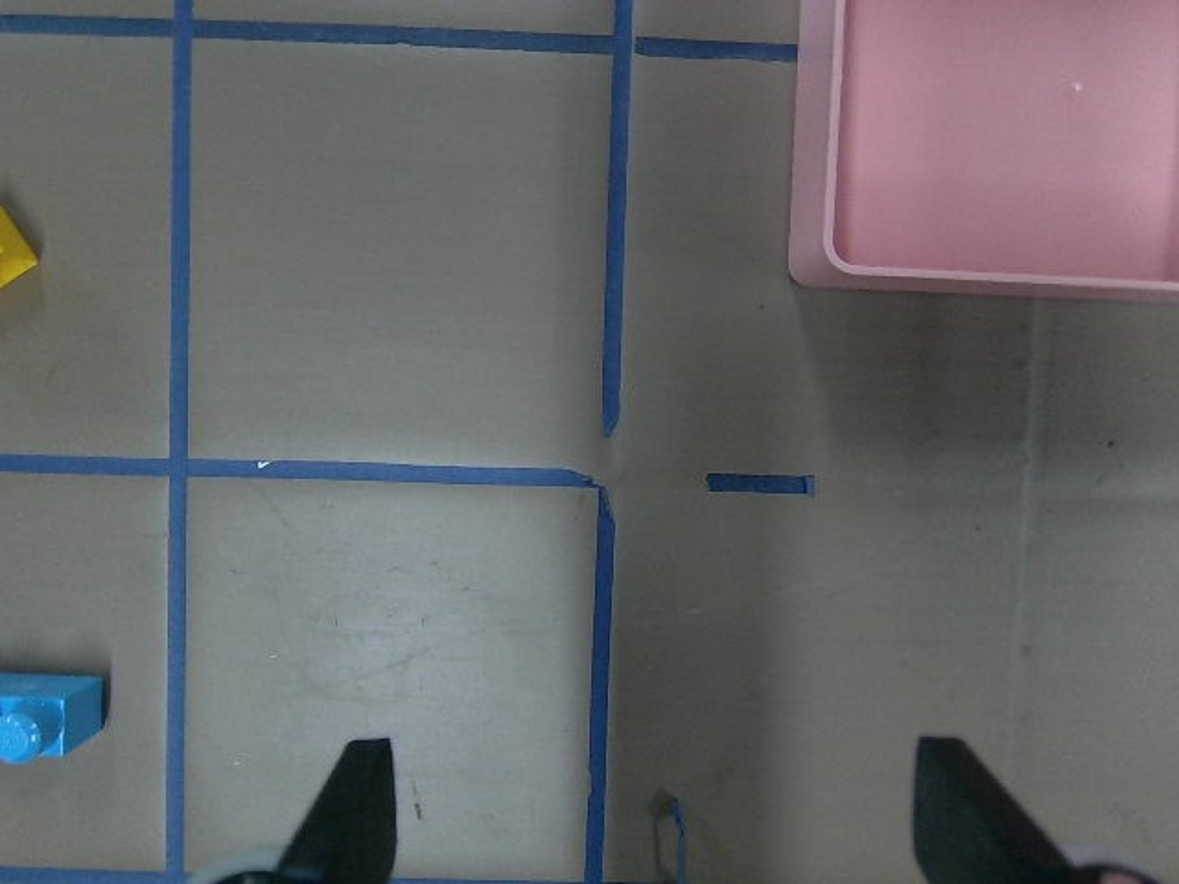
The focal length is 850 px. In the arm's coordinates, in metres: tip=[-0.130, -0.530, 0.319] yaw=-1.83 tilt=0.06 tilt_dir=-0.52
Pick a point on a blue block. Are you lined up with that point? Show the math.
Blue block: at (50, 713)
Spot straight below the gripper: (608, 522)
Error right in the image ~ -0.293 m
Error up in the image ~ -0.092 m
Image right, in the arm's axes = (cos(yaw), sin(yaw)) = (cos(-1.83), sin(-1.83)) = (-0.256, -0.967)
Image up, in the arm's axes = (-sin(yaw), cos(yaw)) = (0.967, -0.256)
Move = error right * image right + error up * image up = -0.293 * (-0.256, -0.967) + (-0.092) * (0.967, -0.256) = (-0.014, 0.307) m
New position = tip + move = (-0.130, -0.530) + (-0.014, 0.307) = (-0.144, -0.223) m
Distance to move = sqrt((-0.014)**2 + 0.307**2) = 0.307 m
Lined up (within 0.02 m)? 0.307 >= 0.02, so no
